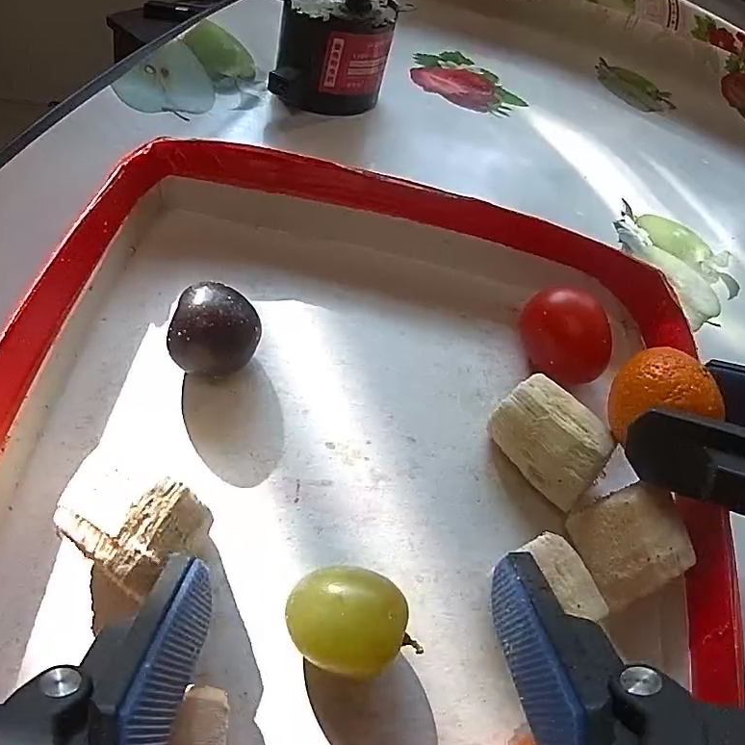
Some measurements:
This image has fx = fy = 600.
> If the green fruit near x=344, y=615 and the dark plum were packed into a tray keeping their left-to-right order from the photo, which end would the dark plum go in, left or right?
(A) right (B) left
B
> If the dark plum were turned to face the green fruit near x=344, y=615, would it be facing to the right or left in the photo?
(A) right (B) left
A
